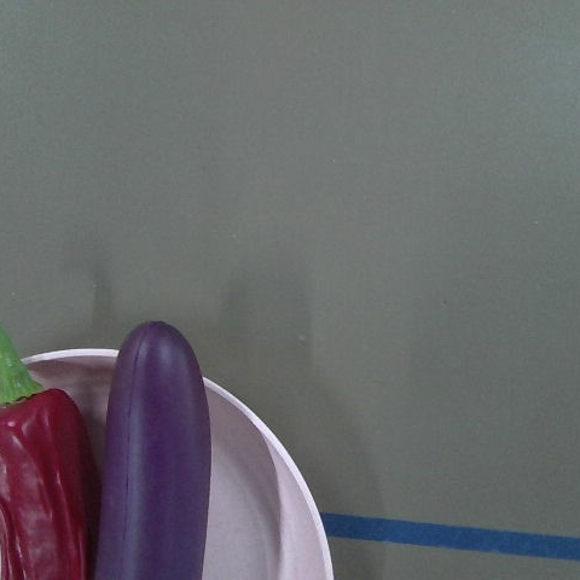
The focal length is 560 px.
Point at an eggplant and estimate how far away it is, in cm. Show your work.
Position in the image: (157, 464)
Edge pixels: (105, 449), (211, 456)
Span in pixels = √((211 - 105)² + (456 - 449)²) = 106 px
True span ≈ 3.9 cm
Distance = focal length · true span / span in pixels = 560 · 3.9 / 106 = 20.6 cm
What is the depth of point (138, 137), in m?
0.270
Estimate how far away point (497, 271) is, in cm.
26.2
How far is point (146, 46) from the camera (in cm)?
27.4
